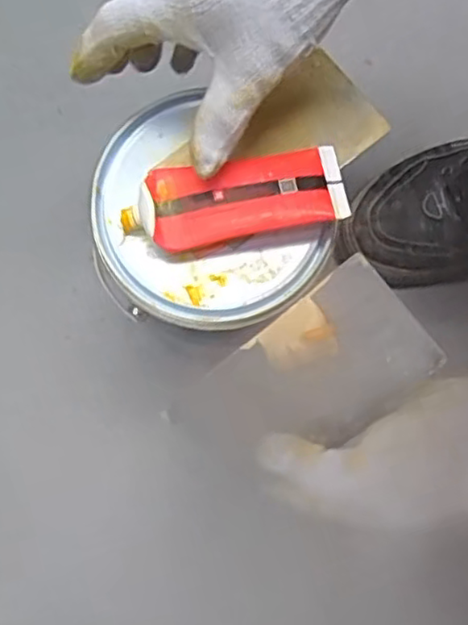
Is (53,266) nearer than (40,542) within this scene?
No

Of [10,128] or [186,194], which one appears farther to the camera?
[10,128]

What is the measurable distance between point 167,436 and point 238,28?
1.067 ft

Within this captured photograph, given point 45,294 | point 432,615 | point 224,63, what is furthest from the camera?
point 45,294

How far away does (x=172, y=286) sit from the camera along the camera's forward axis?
1.309ft

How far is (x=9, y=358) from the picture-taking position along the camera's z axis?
56.2 cm

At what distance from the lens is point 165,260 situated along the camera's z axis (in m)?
0.40

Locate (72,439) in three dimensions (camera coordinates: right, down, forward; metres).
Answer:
(-0.134, 0.106, 0.539)

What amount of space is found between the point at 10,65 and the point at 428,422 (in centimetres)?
51.1

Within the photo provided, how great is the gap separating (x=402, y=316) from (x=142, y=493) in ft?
0.98

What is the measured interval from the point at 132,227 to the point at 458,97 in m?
0.40

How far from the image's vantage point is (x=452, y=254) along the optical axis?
1.713 ft

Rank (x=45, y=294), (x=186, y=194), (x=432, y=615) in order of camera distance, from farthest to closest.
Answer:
(x=45, y=294), (x=432, y=615), (x=186, y=194)

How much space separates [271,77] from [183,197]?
0.09m

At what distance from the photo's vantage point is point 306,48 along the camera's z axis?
341mm

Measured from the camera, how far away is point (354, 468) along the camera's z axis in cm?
32.0

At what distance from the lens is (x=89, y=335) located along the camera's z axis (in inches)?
22.26

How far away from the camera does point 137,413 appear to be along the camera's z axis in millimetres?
539

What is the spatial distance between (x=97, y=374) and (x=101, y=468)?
0.08 metres

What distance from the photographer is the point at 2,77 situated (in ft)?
2.00

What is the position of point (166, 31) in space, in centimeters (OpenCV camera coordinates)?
(-3.6, -14.9, 35.2)

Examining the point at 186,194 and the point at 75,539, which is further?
the point at 75,539

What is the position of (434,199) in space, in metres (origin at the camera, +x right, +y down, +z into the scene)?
(0.161, -0.090, 0.523)
